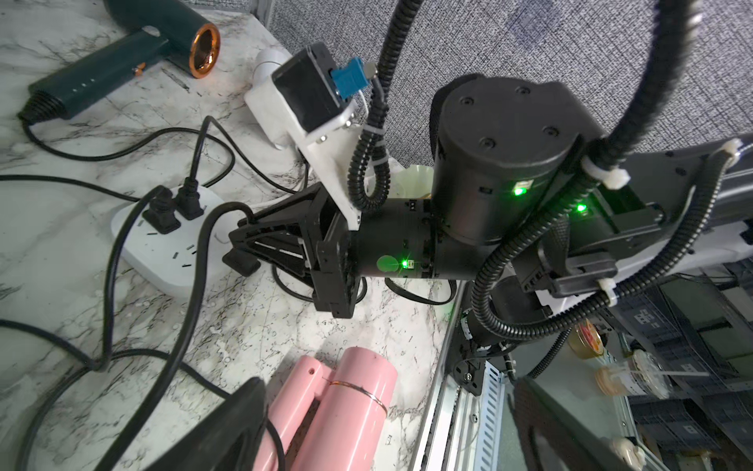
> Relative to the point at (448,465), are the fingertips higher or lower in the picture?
Higher.
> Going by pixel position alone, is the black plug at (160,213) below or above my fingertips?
Above.
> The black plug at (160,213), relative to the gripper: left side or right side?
Left.
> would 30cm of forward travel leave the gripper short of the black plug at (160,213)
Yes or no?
No.
